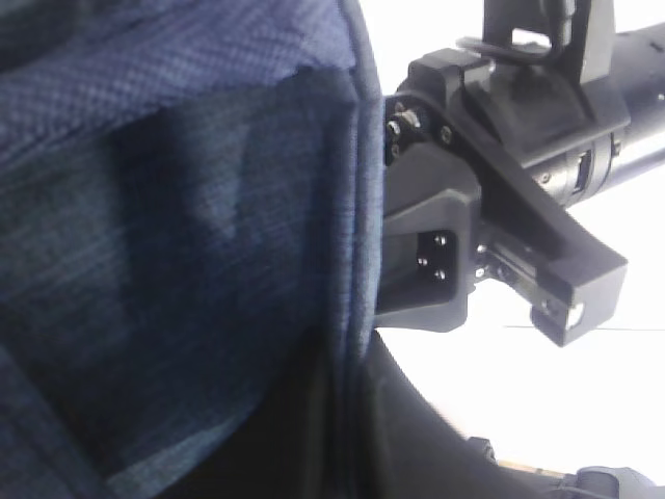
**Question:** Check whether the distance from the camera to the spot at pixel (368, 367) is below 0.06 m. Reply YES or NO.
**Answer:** NO.

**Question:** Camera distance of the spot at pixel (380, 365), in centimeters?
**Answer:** About 9.9 cm.

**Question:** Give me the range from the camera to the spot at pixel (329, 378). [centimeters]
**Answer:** About 9.5 cm.

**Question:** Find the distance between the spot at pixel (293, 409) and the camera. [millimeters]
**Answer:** About 84 mm.

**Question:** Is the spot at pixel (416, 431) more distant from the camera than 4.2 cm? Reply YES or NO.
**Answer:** YES.

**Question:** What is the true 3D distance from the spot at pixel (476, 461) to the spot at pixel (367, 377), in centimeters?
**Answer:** About 2.7 cm.

